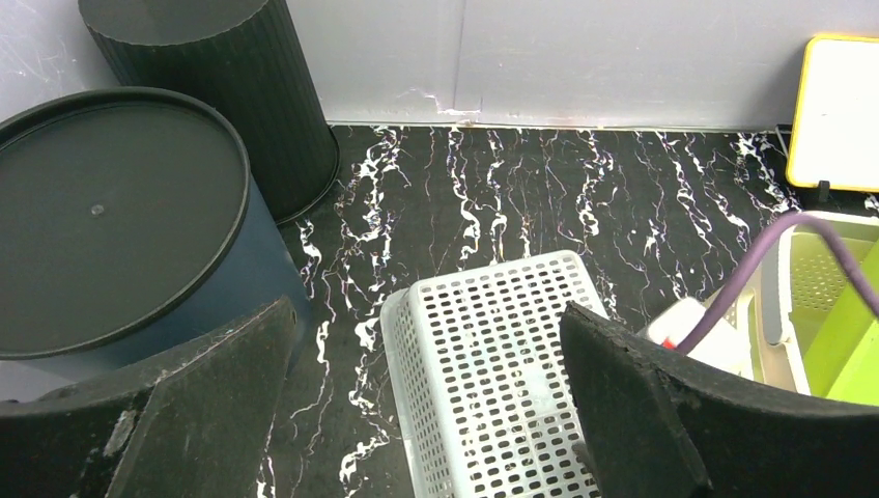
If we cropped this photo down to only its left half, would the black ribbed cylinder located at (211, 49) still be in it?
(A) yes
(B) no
(A)
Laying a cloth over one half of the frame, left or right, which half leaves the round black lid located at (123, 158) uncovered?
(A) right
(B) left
(A)
